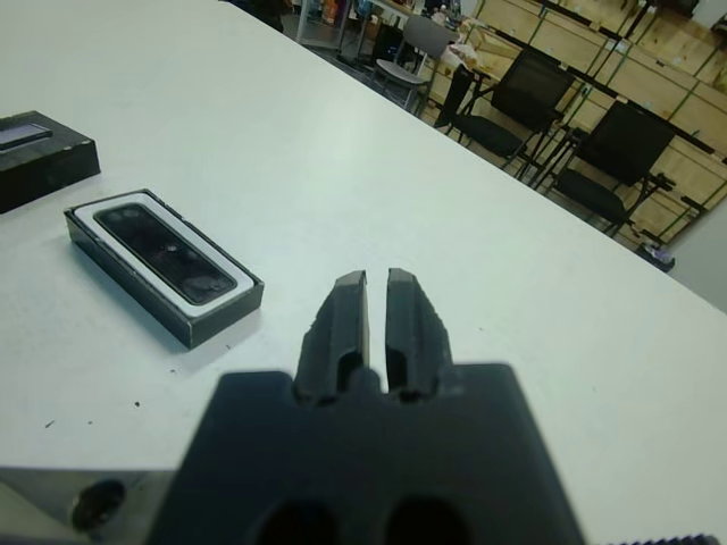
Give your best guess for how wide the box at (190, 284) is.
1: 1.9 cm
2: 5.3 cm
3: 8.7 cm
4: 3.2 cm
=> 2
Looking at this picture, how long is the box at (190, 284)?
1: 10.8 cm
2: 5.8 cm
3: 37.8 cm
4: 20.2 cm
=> 1
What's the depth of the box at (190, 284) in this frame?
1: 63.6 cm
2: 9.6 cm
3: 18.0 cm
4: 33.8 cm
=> 3
